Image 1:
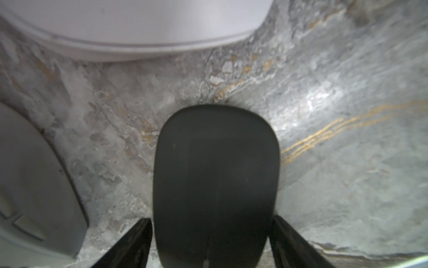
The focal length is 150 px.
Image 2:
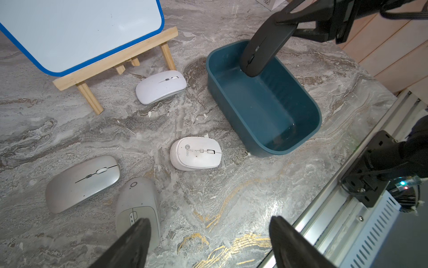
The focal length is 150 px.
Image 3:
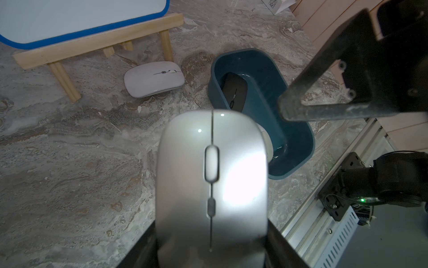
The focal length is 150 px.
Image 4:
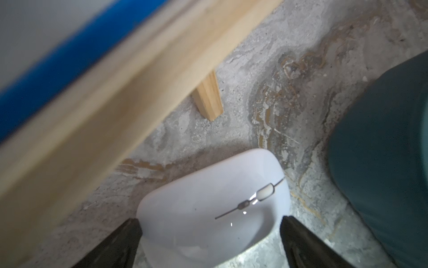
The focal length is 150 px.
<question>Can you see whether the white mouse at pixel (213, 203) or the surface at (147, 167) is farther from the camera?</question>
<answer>The surface at (147, 167)</answer>
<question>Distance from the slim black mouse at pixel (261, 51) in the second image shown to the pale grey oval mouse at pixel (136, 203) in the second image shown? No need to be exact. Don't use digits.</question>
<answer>Thirty-one centimetres</answer>
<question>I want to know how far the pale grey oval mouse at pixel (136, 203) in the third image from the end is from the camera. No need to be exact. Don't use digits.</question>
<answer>Twenty-two centimetres</answer>
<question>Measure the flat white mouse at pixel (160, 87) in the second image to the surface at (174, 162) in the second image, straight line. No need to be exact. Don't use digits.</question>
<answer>Fifteen centimetres</answer>
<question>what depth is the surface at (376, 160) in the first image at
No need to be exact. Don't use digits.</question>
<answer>Eight centimetres</answer>
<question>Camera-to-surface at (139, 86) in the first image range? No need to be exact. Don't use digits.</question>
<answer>Seven centimetres</answer>
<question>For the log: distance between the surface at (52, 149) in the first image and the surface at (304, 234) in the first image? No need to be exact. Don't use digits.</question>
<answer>Sixteen centimetres</answer>
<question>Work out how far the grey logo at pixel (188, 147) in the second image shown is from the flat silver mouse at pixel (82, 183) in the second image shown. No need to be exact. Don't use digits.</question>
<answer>Seventeen centimetres</answer>
